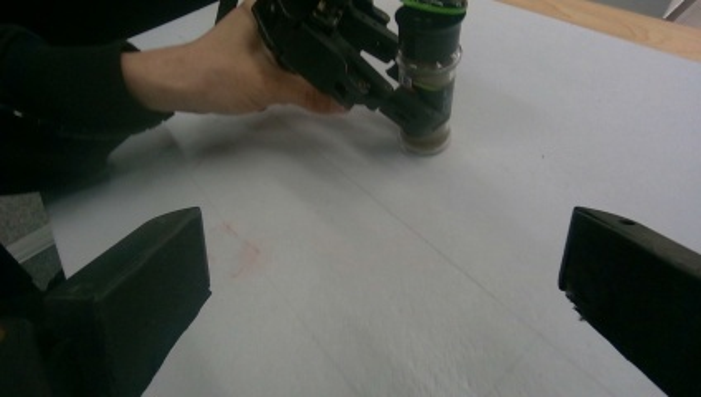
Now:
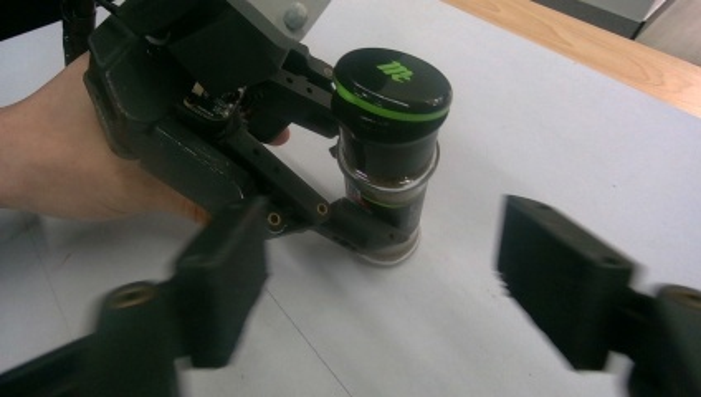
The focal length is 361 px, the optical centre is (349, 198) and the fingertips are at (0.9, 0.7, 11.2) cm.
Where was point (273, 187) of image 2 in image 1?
[360, 71]
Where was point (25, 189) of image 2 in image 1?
[205, 85]
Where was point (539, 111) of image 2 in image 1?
[541, 58]
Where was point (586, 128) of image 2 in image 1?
[578, 66]
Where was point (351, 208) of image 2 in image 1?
[405, 92]
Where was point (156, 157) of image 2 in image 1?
[294, 48]
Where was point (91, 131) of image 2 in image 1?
[245, 48]
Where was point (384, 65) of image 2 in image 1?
out of view
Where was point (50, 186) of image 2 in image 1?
[218, 84]
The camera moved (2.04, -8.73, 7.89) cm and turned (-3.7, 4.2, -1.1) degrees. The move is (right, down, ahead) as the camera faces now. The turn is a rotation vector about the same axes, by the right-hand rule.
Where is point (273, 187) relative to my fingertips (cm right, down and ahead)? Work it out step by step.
In image 1: (360, 71)
Lens distortion: small
Corrected for the turn = (360, 71) rotated by (3.7, -4.2, 1.1) degrees = (336, 44)
Parallax in y = 44 - 187 = -143 px
Pixels from centre = 44 - 198 = -154 px
Depth = (focal length * move down - pixels from centre * move ahead) / parallax = (361 * (-8.73) - (-154) * 7.89) / (-143) = (-3151.53 - (-1215.06)) / (-143) = -1936.47 / (-143) = 13.5 cm
Right of the camera = (x - centre x) * depth / focal length = (273 - 349) * 13.5 / 361 = -2.8 cm
Down from the camera = (y - centre y) * depth / focal length = (187 - 198) * 13.5 / 361 = -0.4 cm
Offset = (right, down, depth) - fingertips = (-2.8, -0.4, 13.5) - (0.9, 0.7, 11.2) = (-3.7, -1.1, 2.3) cm
Would closing now pinch that exact spot? no
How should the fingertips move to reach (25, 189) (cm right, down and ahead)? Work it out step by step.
In image 1: (205, 85)
Lens distortion: small
Corrected for the turn = (205, 85) rotated by (3.7, -4.2, 1.1) degrees = (172, 51)
Parallax in x = 172 - 25 = 147 px
Pixels from centre = 172 - 349 = -177 px
Depth = (focal length * move right - pixels from centre * move ahead) / parallax = (361 * 2.04 - (-177) * 7.89) / 147 = (736.44 - (-1396.53)) / 147 = 2132.97 / 147 = 14.5 cm
Right of the camera ≈ -13.2 cm
Down from the camera ≈ -0.4 cm
Offset = (right, down, depth) - fingertips = (-13.2, -0.4, 14.5) - (0.9, 0.7, 11.2) = (-14.1, -1.1, 3.3) cm
Would closing now pinch that exact spot? no
